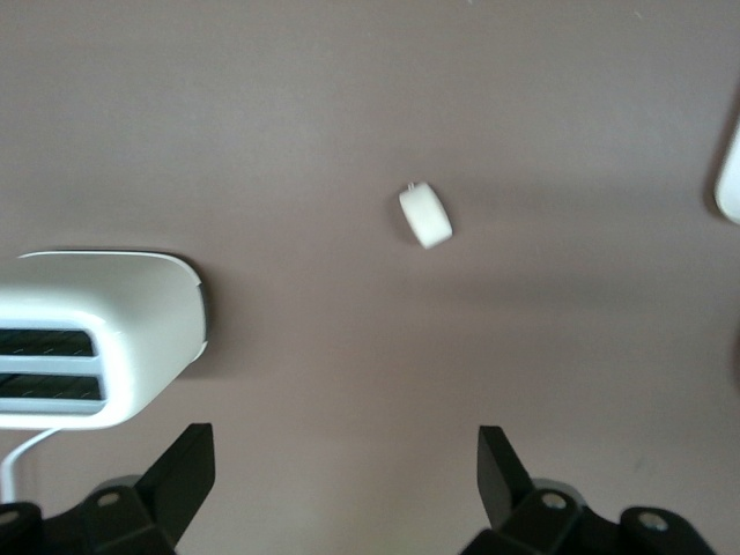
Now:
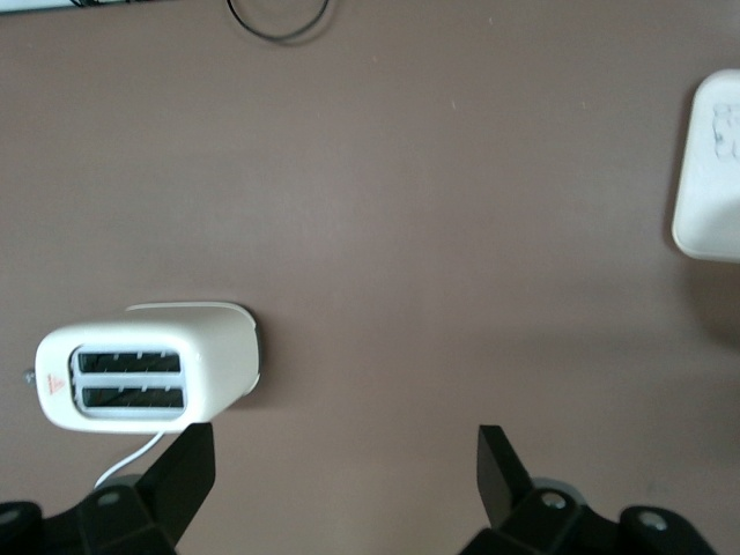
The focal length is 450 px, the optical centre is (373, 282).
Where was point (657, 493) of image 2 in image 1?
[645, 469]
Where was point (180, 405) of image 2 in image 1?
[98, 397]
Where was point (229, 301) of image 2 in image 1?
[163, 250]
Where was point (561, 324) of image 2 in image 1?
[571, 292]
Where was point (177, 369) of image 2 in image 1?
[91, 352]
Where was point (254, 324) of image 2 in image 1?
[198, 280]
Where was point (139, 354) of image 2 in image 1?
[37, 332]
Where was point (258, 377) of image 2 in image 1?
[204, 346]
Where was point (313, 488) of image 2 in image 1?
[273, 466]
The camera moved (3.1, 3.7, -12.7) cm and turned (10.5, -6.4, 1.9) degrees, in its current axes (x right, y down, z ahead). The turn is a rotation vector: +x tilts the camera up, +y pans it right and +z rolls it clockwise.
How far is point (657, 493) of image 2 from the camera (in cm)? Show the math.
Match in image 1: (645, 469)
Lens distortion: small
Corrected for the turn = (645, 469) rotated by (-10.5, 6.4, -1.9) degrees = (763, 585)
Shift in x = 763 − 657 = 106 px
Pixels from centre = 763 − 373 = 390 px
Depth = (focal length × move right − pixels from centre × move ahead) / shift = (450 × 3.1 − 390 × (-12.7)) / 106 = (1395 − (-4953)) / 106 = 6348 / 106 = 59.9 cm
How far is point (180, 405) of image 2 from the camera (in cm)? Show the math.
Match in image 1: (98, 397)
Lens distortion: small
Corrected for the turn = (98, 397) rotated by (-10.5, 6.4, -1.9) degrees = (153, 489)
Shift in y = 489 − 405 = 84 px
Pixels from centre = 489 − 282 = 207 px
Depth = (focal length × move down − pixels from centre × move ahead) / shift = (450 × 3.7 − 207 × (-12.7)) / 84 = (1665 − (-2628.9)) / 84 = 4293.9 / 84 = 51.1 cm
